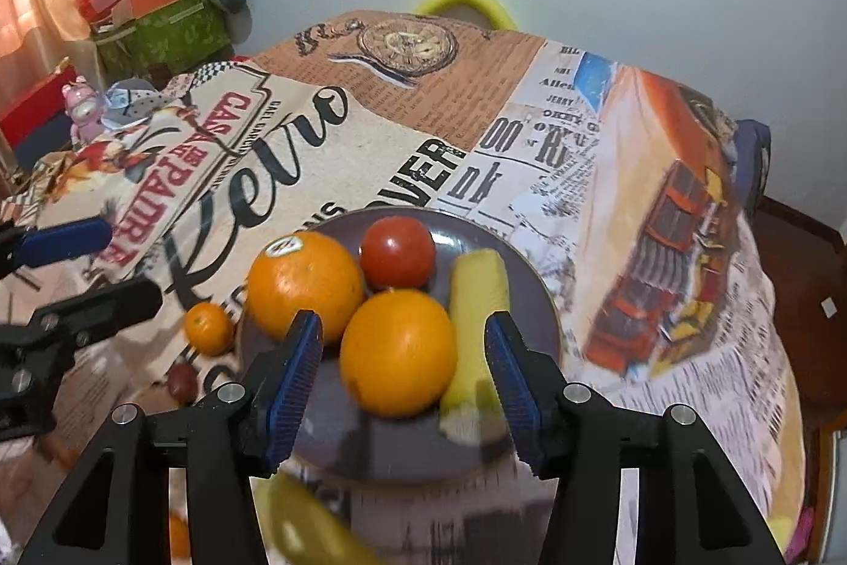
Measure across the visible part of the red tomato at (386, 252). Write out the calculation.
Real span ~ 4.7 cm
Edge pixels: (359, 252), (435, 252)
Span in pixels = 435 - 359 = 76 px
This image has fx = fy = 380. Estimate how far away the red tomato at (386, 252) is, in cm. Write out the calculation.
Distance from the camera = focal length * real span / span in pixels = 380 * 4.7 / 76 = 23.5 cm
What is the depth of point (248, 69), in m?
0.428
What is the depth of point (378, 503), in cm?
15.9
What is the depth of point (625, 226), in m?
0.273
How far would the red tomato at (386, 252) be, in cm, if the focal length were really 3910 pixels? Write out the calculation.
Distance from the camera = focal length * real span / span in pixels = 3910 * 4.7 / 76 = 241.8 cm
